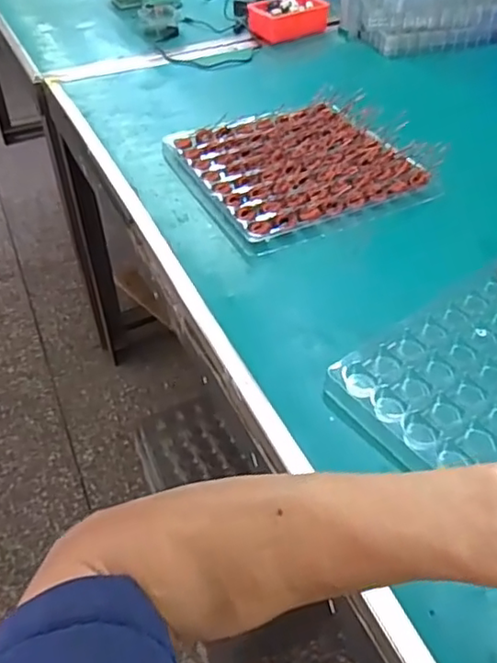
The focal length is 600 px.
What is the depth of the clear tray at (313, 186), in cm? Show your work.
Opposite edges: (164, 140), (429, 180)
Physical span ≈ 37.0 cm
Span in the image = sqrt((429 - 164)^2 + (180 - 140)^2) = 268 px
Distance = focal length * physical span / span in the image = 600 * 37.0 / 268 = 82.8 cm
